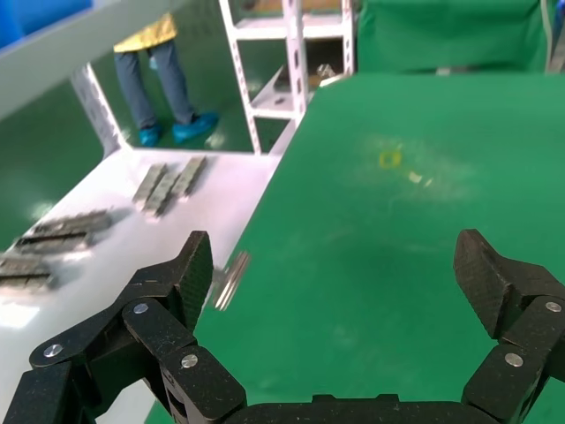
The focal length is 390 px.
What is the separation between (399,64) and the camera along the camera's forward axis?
1.265 m

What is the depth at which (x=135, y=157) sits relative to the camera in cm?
85.6

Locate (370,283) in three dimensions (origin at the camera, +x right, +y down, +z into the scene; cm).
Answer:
(9.1, 7.4, 39.3)

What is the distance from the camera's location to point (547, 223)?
0.419 m

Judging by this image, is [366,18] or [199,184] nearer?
[199,184]

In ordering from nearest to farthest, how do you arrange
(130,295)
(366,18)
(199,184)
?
1. (130,295)
2. (199,184)
3. (366,18)

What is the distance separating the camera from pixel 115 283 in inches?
23.35

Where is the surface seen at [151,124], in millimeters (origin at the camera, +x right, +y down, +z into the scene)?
(-776, -523, 2336)

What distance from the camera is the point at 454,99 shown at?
645 mm

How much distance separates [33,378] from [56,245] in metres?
0.653

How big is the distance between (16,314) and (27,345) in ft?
0.232

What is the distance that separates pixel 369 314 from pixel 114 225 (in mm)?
510

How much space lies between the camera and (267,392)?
32.6cm

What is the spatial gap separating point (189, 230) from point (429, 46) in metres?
1.008

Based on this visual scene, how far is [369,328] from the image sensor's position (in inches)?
14.02

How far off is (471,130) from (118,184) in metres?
0.660

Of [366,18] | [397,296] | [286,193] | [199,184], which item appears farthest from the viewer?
[366,18]

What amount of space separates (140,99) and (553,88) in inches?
84.19

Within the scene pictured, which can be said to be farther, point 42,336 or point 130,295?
point 42,336

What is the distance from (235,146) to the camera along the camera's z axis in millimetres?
2191

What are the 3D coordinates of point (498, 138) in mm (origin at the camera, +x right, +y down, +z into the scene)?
(319, -109, 548)

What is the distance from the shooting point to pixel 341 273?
1.340 feet
